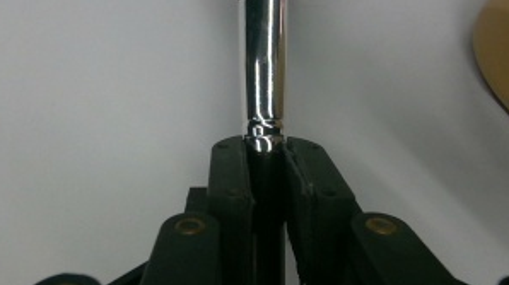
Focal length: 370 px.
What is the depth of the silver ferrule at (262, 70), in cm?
8.6
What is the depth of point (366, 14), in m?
0.132
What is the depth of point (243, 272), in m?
0.071
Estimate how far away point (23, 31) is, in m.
0.138
